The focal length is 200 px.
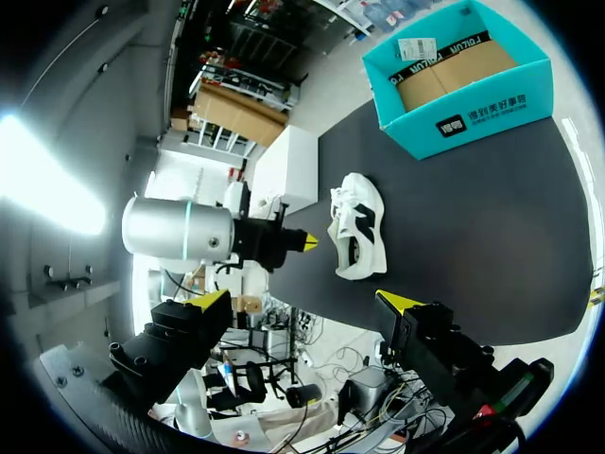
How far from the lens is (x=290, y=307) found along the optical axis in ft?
6.603

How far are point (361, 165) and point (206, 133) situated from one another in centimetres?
526.4

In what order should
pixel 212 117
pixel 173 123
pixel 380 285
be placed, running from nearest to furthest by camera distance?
1. pixel 380 285
2. pixel 212 117
3. pixel 173 123

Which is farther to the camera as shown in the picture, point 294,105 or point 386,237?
point 294,105

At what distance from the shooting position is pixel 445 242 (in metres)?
0.332

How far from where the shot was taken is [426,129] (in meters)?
0.295

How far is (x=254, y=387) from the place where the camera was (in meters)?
1.794

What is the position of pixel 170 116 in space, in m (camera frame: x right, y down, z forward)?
(-3.244, -2.584, 3.564)

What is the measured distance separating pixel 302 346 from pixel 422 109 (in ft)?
7.184

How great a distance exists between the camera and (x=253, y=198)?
3.239 feet

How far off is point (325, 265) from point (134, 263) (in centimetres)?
478.9

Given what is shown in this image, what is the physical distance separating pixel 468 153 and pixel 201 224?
52.5 centimetres

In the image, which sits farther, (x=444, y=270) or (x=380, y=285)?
(x=380, y=285)

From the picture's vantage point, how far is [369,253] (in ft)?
1.420

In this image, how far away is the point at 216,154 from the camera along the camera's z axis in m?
4.802

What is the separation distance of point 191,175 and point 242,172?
55.38 inches

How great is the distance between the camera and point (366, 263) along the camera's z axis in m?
0.429

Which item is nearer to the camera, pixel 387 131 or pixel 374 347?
pixel 387 131

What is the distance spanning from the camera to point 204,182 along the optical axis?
14.932ft

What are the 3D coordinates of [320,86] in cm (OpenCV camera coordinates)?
(25.7, -207.7, 253.4)

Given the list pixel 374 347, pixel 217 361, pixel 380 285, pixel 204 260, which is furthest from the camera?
pixel 217 361

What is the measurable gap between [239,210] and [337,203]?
5.048ft

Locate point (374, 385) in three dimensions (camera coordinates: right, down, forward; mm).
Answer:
(388, 889, 776)
